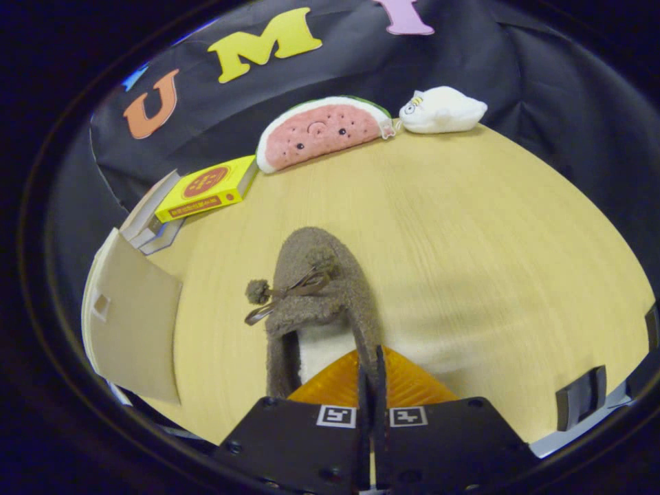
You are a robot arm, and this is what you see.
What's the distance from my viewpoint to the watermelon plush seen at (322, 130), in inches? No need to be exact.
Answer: ~16 in
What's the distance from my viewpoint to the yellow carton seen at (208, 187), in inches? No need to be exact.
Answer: ~18 in
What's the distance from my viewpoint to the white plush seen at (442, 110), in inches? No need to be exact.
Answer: ~13 in
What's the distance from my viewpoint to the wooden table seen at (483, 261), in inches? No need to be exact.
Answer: ~7 in
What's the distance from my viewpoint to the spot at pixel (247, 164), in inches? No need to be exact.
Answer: ~20 in
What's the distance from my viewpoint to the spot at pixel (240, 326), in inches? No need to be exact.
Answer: ~9 in
